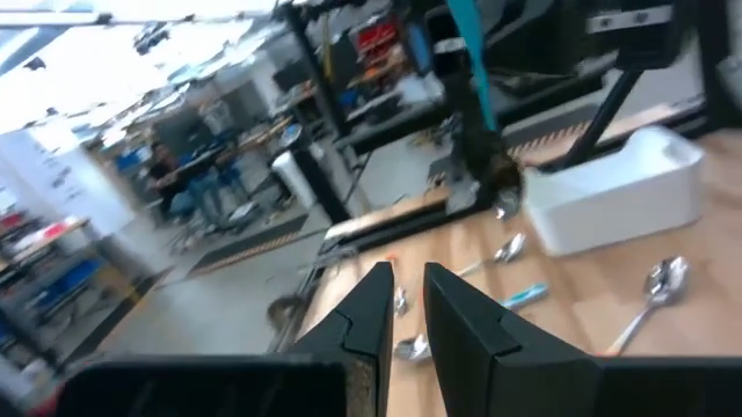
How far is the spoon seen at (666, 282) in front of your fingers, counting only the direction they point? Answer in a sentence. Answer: The remaining forward travel before the fingers are even with the spoon seen at (666, 282) is 9 inches.
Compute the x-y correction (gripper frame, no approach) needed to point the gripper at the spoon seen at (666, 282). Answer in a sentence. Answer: The sideways and vertical offset from the gripper's axis to the spoon seen at (666, 282) is 11 inches right and 5 inches down.
